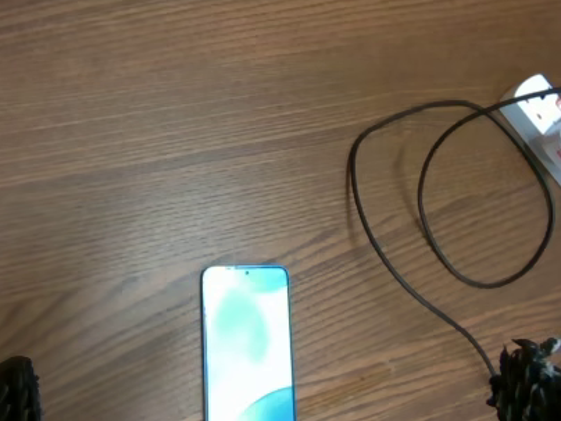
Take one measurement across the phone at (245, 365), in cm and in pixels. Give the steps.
Physical size: about 7.4 cm
Endpoints: (205, 367), (292, 364)
Size in pixels = sqrt((292 - 205)^2 + (367 - 364)^2) = 87 px
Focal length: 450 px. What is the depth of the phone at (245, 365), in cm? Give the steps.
Depth = focal length * physical size / size in pixels = 450 * 7.4 / 87 = 38.3 cm
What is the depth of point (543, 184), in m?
0.51
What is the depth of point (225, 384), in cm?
36.3
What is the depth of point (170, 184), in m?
0.39
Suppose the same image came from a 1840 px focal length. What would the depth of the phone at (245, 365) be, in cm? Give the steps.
Depth = focal length * physical size / size in pixels = 1840 * 7.4 / 87 = 156.5 cm
